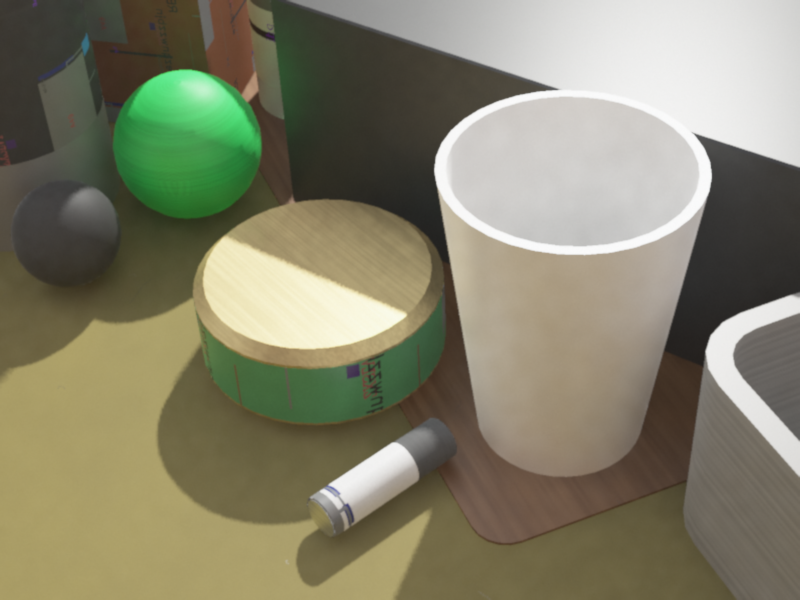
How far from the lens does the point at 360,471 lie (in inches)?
17.09

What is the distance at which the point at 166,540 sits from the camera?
1.432 ft

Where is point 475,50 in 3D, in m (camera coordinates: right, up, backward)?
(0.025, 0.083, -0.466)

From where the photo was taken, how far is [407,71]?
48.1 cm

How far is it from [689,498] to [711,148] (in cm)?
10.5

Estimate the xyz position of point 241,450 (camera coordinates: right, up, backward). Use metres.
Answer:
(-0.052, -0.049, -0.463)

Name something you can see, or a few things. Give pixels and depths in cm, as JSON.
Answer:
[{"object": "ball", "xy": [187, 144], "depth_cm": 51.7}, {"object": "battery", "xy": [381, 477], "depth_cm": 43.3}]

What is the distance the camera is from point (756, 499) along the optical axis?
0.381m

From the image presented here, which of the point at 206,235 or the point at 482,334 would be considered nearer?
the point at 482,334

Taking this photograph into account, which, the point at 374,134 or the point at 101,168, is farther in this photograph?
the point at 101,168

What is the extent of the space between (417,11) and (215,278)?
0.379ft

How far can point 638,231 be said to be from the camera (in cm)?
44.1

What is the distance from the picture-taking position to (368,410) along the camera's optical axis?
463mm

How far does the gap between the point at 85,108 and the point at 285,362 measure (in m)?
0.150

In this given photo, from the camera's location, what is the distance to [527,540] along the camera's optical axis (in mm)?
431

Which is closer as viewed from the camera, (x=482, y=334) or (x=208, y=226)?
(x=482, y=334)

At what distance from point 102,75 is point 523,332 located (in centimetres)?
26.9

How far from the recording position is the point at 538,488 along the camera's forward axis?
1.459 feet
